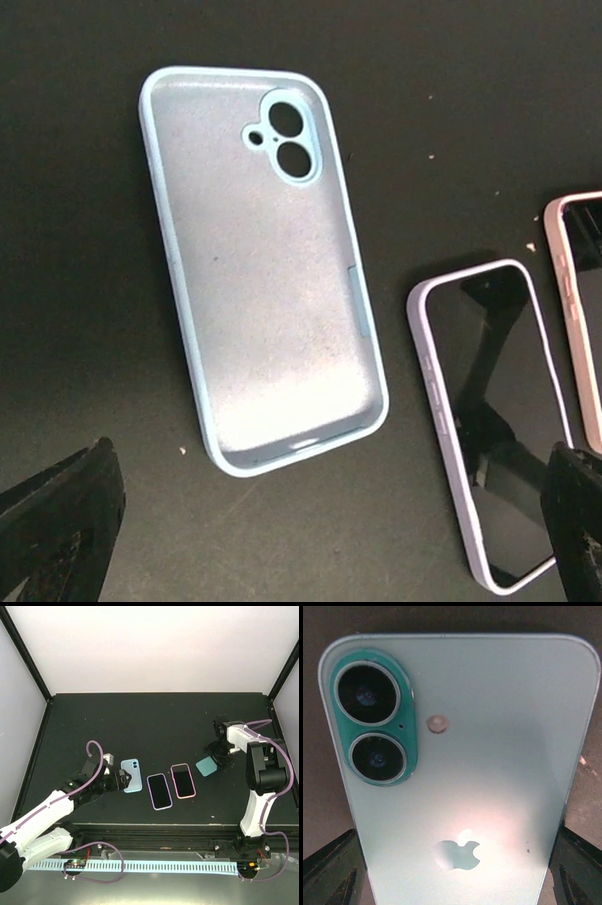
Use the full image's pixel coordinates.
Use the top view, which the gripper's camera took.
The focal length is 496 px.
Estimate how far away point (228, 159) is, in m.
0.193
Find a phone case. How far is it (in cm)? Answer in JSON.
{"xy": [259, 264], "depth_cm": 19.5}
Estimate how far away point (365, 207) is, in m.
0.225
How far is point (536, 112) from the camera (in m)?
0.289
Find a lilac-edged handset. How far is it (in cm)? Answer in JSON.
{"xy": [492, 415], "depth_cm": 23.4}
